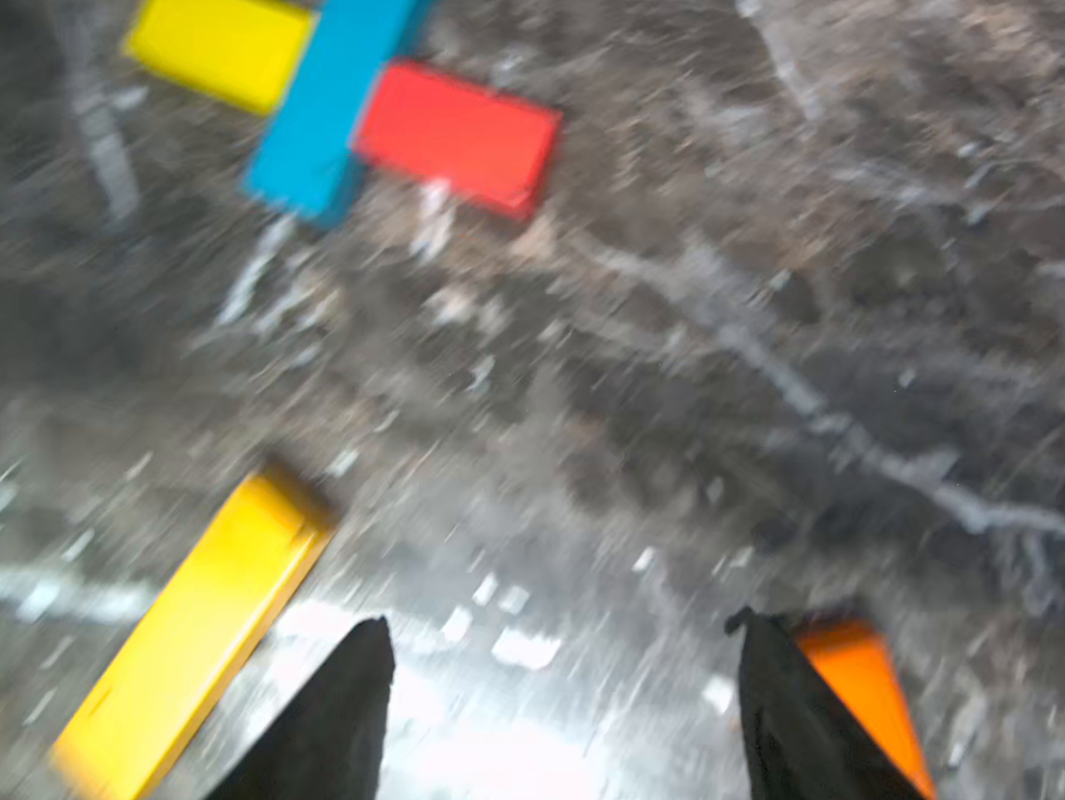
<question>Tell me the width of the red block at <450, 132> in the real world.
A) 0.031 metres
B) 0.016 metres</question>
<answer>A)</answer>
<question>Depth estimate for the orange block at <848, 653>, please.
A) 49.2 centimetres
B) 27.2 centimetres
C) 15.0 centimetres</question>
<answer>C)</answer>
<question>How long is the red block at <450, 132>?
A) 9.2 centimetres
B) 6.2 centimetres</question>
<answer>B)</answer>
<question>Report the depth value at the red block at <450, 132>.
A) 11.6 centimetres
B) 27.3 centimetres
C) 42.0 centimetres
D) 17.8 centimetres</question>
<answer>D)</answer>
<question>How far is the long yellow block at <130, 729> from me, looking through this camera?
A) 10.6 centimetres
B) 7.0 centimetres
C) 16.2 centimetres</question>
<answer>C)</answer>
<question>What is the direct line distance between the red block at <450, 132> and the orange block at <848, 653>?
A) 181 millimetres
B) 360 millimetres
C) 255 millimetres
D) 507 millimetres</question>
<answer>A)</answer>
